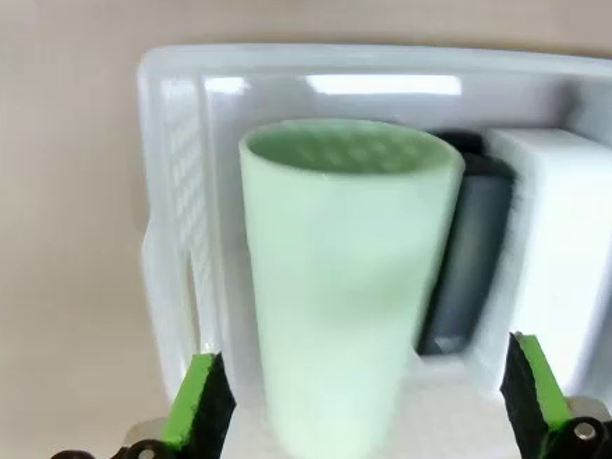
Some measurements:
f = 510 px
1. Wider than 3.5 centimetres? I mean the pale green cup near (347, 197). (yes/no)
Yes.
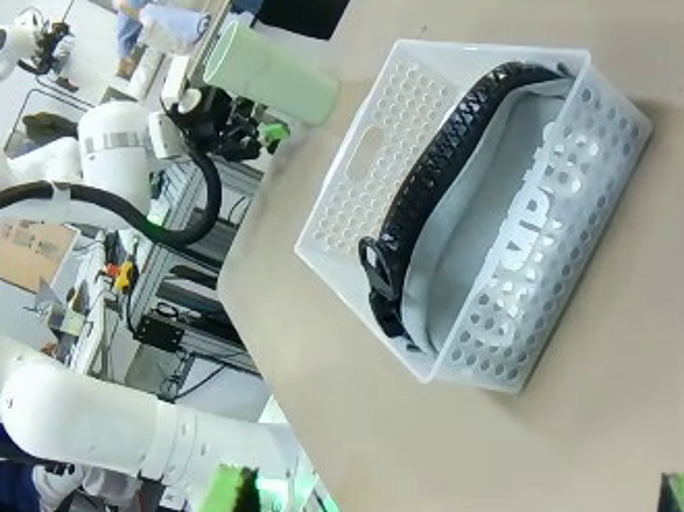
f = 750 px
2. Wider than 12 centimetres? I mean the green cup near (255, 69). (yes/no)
No.
